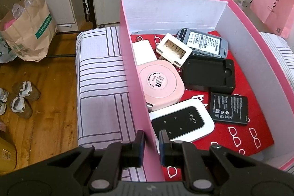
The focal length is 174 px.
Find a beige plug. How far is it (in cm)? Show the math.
Pixel: (175, 48)
Endpoints: (160, 41), (186, 59)
Size in the image = √((186 - 160)² + (59 - 41)²) = 32 px
Real size ≈ 5.2 cm
Depth = focal length · real size / size in the image = 174 · 5.2 / 32 = 28.3 cm
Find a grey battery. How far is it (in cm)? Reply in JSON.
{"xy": [206, 42], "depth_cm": 30.2}
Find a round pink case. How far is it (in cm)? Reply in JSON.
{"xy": [160, 84], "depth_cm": 24.4}
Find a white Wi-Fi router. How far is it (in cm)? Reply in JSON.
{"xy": [181, 123], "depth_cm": 23.1}
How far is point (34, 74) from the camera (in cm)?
101.4
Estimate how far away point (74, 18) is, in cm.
108.2
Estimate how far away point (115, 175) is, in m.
0.064
